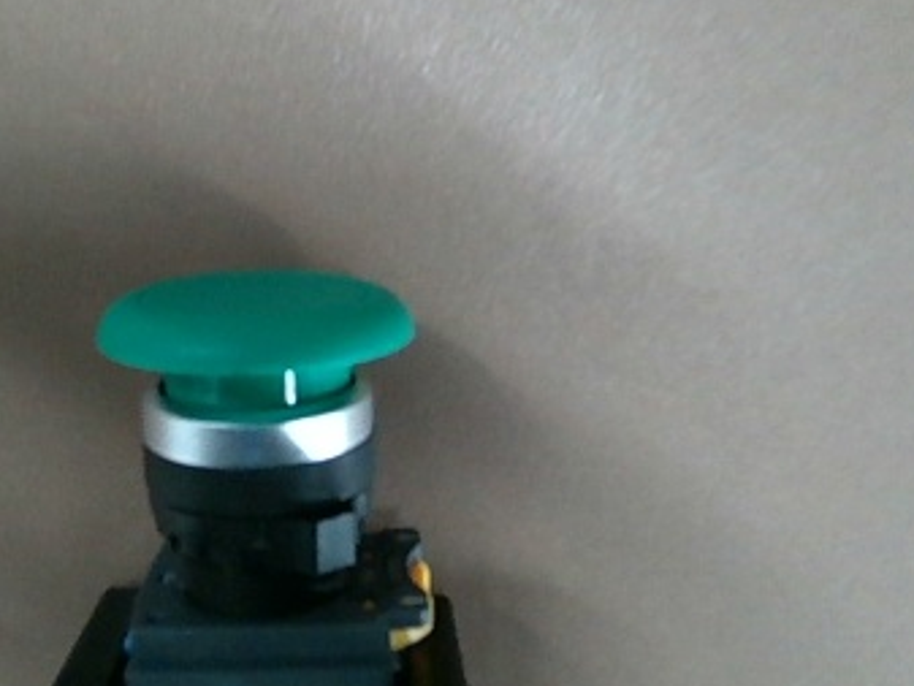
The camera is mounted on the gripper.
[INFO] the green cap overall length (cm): 3.8
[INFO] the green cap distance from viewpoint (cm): 12.2
